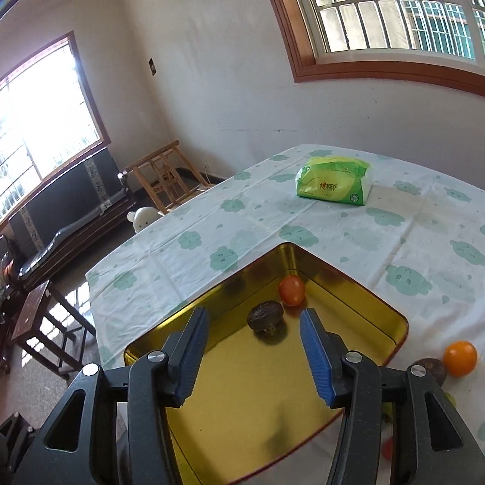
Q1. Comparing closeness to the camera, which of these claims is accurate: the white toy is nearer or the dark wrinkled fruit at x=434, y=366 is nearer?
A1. The dark wrinkled fruit is nearer

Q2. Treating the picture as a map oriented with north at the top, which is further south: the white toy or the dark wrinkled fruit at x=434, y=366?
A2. The dark wrinkled fruit

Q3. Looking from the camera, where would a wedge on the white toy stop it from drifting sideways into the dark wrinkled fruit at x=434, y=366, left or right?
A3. Right

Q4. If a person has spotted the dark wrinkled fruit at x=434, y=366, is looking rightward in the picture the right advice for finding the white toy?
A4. No

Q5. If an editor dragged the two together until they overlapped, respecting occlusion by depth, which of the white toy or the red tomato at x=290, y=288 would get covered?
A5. The white toy

